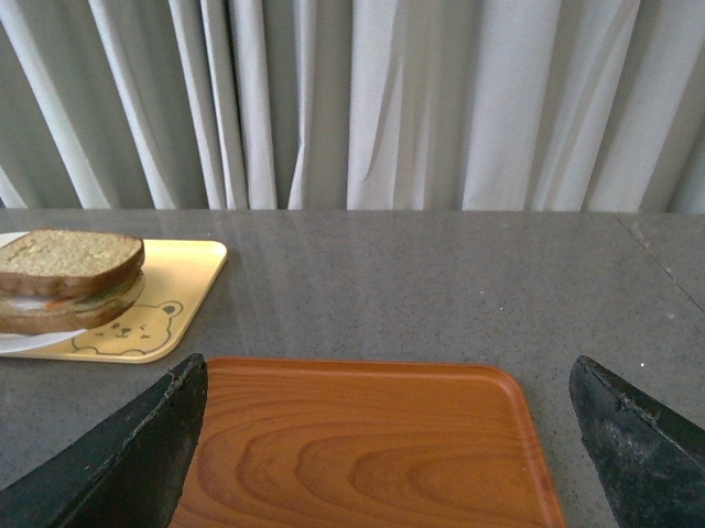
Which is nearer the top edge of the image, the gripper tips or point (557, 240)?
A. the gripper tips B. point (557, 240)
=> B
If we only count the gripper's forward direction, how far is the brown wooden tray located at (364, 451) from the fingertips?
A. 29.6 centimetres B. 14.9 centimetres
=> B
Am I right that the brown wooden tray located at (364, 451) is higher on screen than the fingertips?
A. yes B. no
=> B
